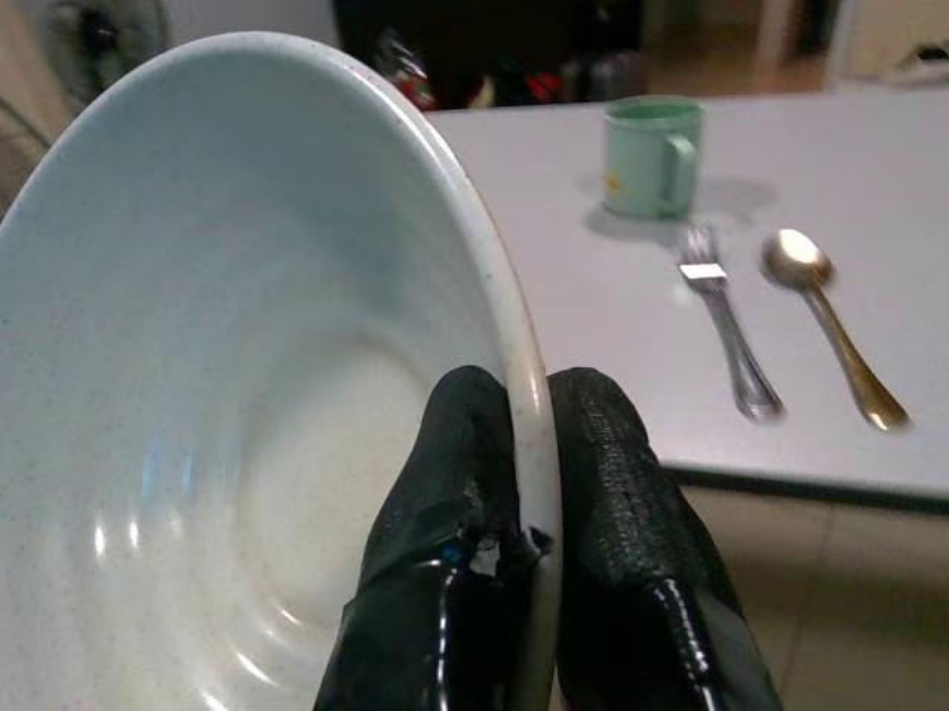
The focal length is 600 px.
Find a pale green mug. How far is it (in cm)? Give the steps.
Location: (648, 153)
Endpoints: (605, 156), (700, 160)
Size in the image = sqrt((700 - 605)^2 + (160 - 156)^2) = 95 px
Actual size: about 7.7 cm
Depth = focal length * actual size / size in the image = 600 * 7.7 / 95 = 48.6 cm
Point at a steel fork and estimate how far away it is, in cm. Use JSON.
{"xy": [727, 320], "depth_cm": 38.2}
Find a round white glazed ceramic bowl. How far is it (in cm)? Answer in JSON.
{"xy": [224, 387], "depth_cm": 15.0}
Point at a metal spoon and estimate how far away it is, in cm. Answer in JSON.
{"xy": [832, 320], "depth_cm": 36.6}
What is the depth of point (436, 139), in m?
0.078
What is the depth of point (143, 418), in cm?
15.3
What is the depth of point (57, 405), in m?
0.150
